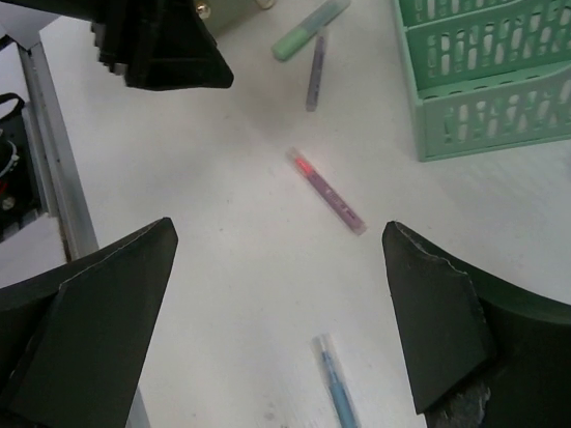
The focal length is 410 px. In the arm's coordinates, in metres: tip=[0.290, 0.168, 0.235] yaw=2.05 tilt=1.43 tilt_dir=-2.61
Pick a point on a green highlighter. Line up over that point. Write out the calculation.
Green highlighter: pixel (285, 49)
Going straight down, the gripper lands at: (362, 336)
Gap right in the picture ~ -0.066 m
Gap up in the picture ~ 0.328 m
Picture right, in the arm's axes = (cos(yaw), sin(yaw)) = (cos(2.05), sin(2.05)) = (-0.461, 0.887)
Picture up, in the arm's axes = (-sin(yaw), cos(yaw)) = (-0.887, -0.461)
Move = gap right * picture right + gap up * picture up = -0.066 * (-0.461, 0.887) + 0.328 * (-0.887, -0.461) = (-0.261, -0.210) m
New position = tip + move = (0.290, 0.168) + (-0.261, -0.210) = (0.029, -0.042) m
Distance to move = sqrt((-0.261)**2 + (-0.210)**2) = 0.335 m
Already lined up (within 0.02 m)? 0.335 >= 0.02, so no
